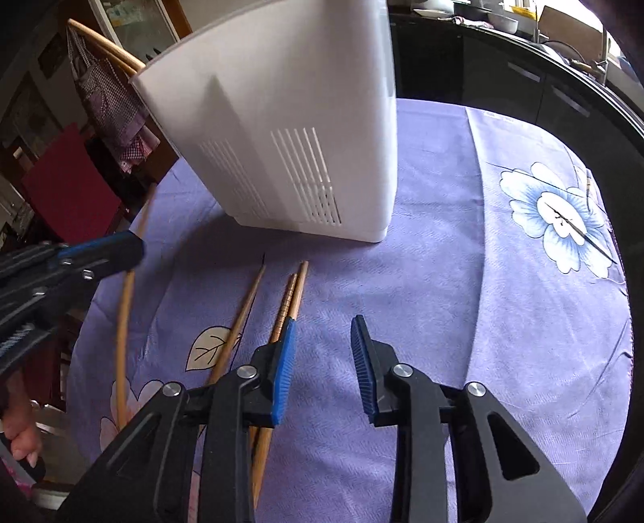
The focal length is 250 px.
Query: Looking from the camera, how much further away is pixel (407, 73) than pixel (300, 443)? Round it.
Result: ~95 centimeters
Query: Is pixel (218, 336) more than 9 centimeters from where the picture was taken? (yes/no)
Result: Yes
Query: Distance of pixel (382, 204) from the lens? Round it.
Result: ~14 centimeters
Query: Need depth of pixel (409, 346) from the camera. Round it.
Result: ~14 centimeters
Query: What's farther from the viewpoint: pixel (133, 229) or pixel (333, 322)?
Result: Pixel (133, 229)
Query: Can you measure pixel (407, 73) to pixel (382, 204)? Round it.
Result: ~152 centimeters
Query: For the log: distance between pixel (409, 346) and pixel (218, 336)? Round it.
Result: ~13 centimeters
